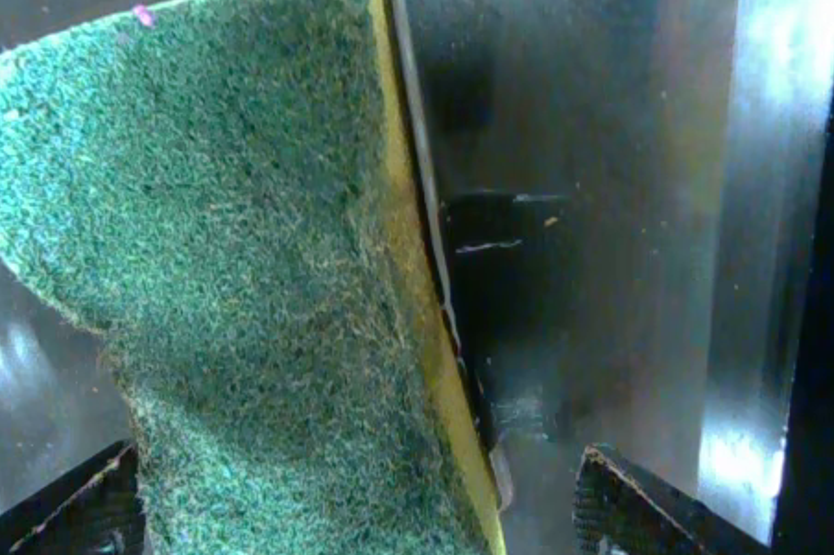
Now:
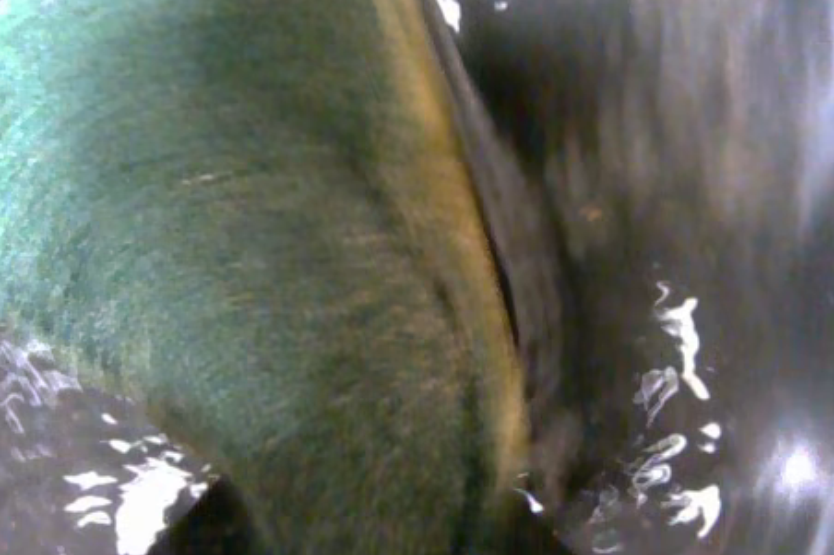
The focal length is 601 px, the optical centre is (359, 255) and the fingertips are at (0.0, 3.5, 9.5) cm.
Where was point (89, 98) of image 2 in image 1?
[123, 130]
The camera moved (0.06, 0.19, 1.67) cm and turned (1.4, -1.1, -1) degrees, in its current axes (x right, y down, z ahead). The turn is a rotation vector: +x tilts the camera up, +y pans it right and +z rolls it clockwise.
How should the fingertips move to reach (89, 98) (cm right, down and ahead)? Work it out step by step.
In image 1: (123, 130)
Lens distortion: small
Corrected for the turn = (123, 130) rotated by (-1.4, 1.1, 1) degrees = (139, 142)
Disparity in x = 139 - 89 = 50 px
Pixels from centre = 139 - 359 = -220 px
Depth = (focal length * move right - pixels from centre * move ahead) / disparity = (601 * 0.06 - (-220) * 1.67) / 50 = (36.06 - (-367.4)) / 50 = 403.46 / 50 = 8.1 cm
Right of the camera = (x - centre x) * depth / focal length = (89 - 359) * 8.1 / 601 = -3.6 cm
Down from the camera = (y - centre y) * depth / focal length = (98 - 255) * 8.1 / 601 = -2.1 cm
From the fingertips = (right, down, depth) - fingertips = (-3.6, -2.1, 8.1) - (0.0, 3.5, 9.5) = (-3.6, -5.6, -1.4) cm
Between the fingers? no
